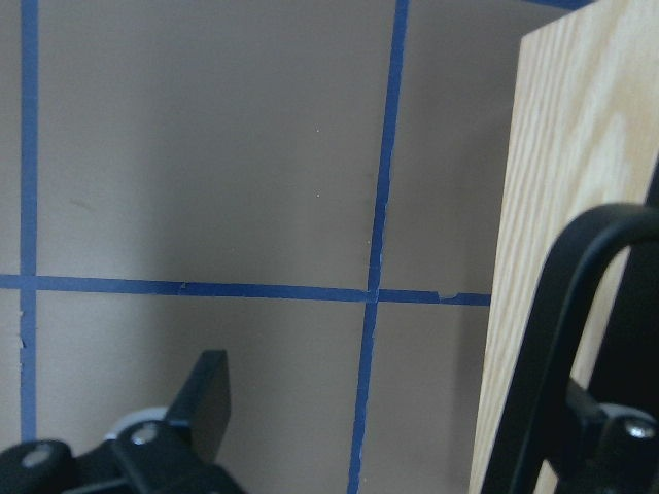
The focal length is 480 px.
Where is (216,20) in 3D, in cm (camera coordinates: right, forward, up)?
(-8.1, 32.0, 15.0)

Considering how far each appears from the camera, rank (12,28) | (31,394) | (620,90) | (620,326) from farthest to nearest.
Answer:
1. (31,394)
2. (12,28)
3. (620,90)
4. (620,326)

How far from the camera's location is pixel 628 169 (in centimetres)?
16.4

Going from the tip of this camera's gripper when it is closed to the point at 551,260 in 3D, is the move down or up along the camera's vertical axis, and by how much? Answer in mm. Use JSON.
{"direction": "up", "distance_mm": 35}

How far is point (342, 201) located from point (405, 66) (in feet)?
0.35

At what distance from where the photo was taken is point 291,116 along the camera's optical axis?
13.33 inches

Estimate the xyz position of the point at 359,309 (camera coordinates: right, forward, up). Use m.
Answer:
(0.017, 0.370, -0.049)

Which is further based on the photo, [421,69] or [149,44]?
[421,69]

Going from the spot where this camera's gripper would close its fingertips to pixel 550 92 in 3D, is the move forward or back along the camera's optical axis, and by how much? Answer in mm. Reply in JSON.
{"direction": "forward", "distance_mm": 52}

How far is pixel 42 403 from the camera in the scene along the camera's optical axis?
0.34 metres

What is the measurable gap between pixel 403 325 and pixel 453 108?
6.71 inches

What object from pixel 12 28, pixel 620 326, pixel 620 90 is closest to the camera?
pixel 620 326

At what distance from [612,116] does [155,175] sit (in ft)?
0.89

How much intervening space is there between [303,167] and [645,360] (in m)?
0.25

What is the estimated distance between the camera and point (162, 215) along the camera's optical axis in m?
0.33

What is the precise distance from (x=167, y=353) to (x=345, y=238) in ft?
0.50

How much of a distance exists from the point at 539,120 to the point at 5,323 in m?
0.35

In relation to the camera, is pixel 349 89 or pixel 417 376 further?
pixel 417 376

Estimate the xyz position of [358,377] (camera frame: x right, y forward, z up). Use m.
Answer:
(0.016, 0.379, -0.104)

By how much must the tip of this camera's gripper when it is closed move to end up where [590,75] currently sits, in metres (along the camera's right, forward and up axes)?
(0.087, 0.027, 0.105)

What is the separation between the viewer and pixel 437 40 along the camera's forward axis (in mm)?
350

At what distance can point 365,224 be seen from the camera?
0.36 metres

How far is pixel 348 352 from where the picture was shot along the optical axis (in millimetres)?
374

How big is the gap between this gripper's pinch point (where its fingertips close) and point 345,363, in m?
0.22

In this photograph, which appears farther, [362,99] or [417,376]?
[417,376]

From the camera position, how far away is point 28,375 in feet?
1.08

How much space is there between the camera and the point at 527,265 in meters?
0.22
